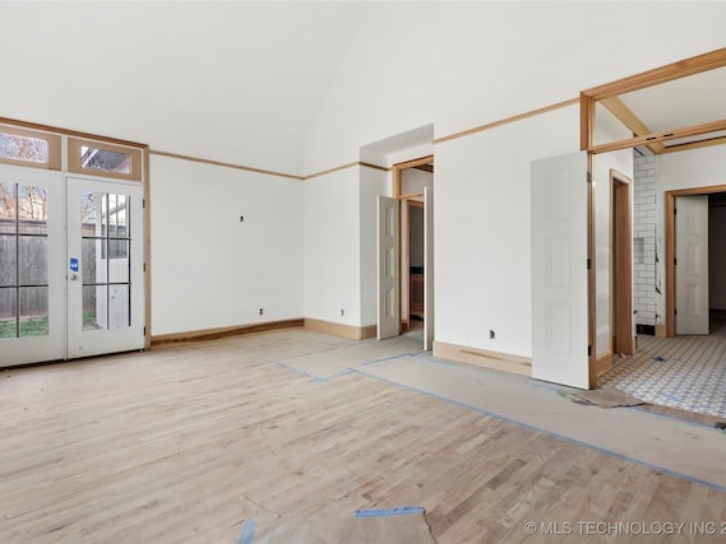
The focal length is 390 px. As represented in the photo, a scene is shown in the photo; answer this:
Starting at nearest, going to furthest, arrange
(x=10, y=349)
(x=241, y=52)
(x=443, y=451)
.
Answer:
(x=443, y=451), (x=10, y=349), (x=241, y=52)

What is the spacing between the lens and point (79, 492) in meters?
1.93

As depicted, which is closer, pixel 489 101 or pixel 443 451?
pixel 443 451

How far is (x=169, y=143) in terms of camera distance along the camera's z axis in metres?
5.26

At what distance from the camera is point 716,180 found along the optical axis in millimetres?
5799

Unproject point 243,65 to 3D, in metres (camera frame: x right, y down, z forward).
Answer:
(-1.63, -2.80, 5.22)

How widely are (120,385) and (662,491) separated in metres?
4.13

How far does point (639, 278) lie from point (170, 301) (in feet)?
23.4

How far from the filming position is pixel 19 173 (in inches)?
163

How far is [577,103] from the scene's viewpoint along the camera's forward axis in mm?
3650

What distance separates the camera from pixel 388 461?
2274 mm

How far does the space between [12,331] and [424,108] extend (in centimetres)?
540

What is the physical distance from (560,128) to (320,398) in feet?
11.0

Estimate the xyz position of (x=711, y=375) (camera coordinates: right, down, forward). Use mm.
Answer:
(3491, 1037, 4042)

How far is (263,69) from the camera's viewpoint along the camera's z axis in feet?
17.8

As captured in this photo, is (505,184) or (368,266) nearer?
(505,184)

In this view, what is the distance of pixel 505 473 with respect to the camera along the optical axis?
7.07 ft

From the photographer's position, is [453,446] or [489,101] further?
[489,101]

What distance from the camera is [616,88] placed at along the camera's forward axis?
3453 millimetres

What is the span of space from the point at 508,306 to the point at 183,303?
168 inches

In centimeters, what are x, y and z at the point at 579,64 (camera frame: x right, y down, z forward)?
(197, -190, 362)

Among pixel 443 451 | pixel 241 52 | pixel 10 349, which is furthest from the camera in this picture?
pixel 241 52

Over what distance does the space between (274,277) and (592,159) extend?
469 cm
